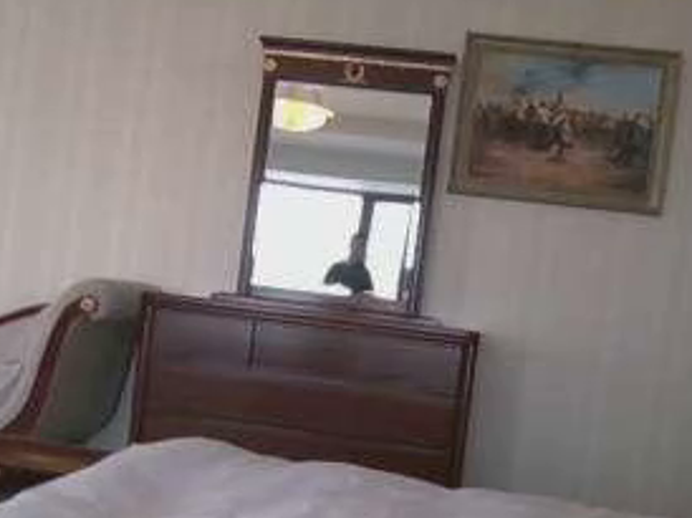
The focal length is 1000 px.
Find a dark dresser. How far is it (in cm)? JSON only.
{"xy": [309, 382], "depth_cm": 333.0}
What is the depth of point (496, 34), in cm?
368.9
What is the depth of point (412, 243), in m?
3.70
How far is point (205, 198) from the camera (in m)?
3.80
